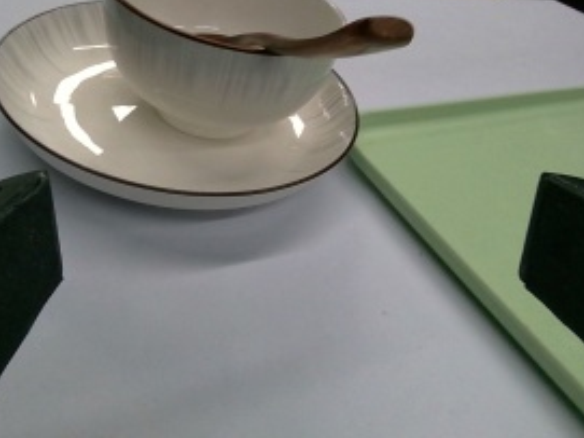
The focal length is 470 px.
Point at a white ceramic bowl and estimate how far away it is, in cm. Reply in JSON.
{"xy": [220, 89], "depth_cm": 19.0}
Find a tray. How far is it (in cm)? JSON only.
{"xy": [455, 158], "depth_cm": 28.7}
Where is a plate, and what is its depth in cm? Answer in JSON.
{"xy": [67, 102], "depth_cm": 24.5}
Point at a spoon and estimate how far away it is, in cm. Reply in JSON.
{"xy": [376, 33], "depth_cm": 11.2}
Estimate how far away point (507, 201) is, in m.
0.265
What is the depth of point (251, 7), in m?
0.268
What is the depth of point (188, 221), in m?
0.210
